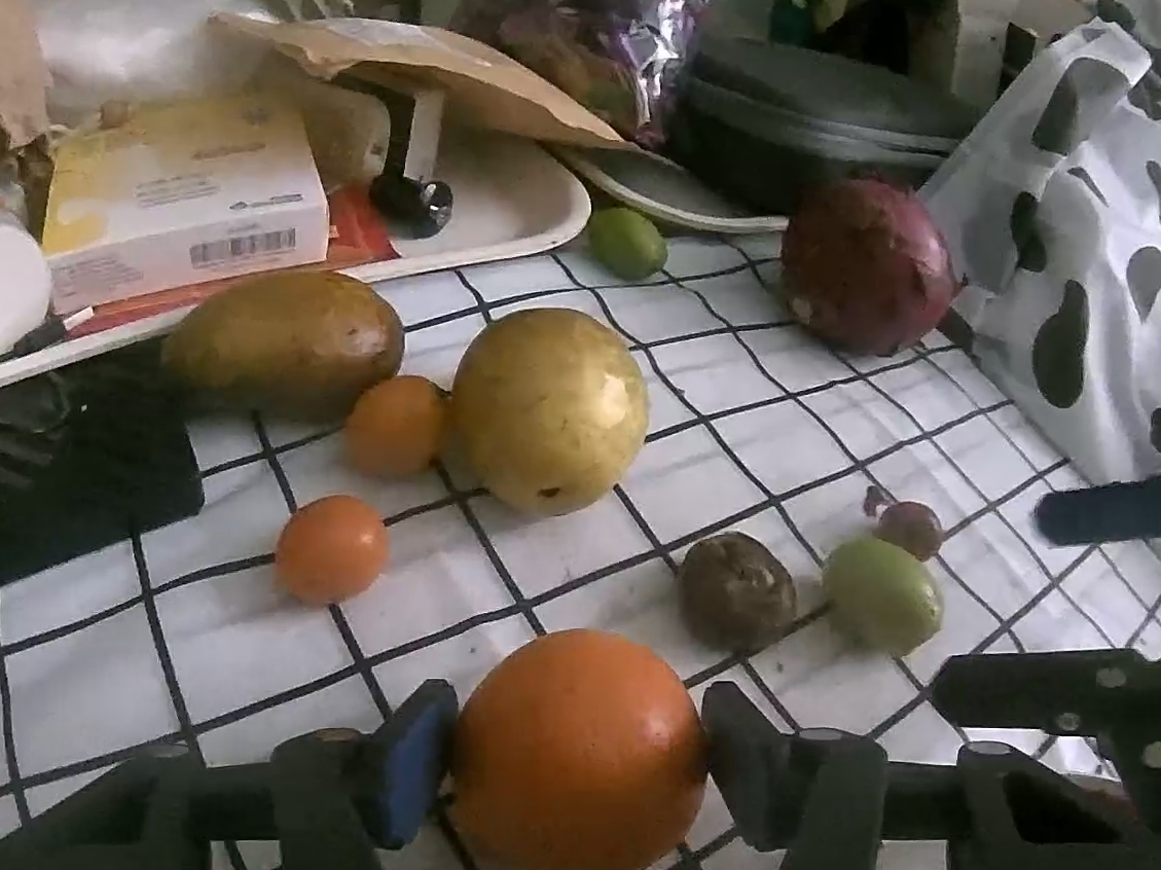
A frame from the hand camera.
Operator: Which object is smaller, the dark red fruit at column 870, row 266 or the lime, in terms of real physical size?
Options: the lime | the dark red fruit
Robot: the lime
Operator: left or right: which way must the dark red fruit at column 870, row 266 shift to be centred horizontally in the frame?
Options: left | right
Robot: left
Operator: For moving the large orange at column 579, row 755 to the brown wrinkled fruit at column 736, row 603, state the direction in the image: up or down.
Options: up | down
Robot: up
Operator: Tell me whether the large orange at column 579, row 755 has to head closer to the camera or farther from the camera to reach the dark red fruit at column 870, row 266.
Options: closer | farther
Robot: farther
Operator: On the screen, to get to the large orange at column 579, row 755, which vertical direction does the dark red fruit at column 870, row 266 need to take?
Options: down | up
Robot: down
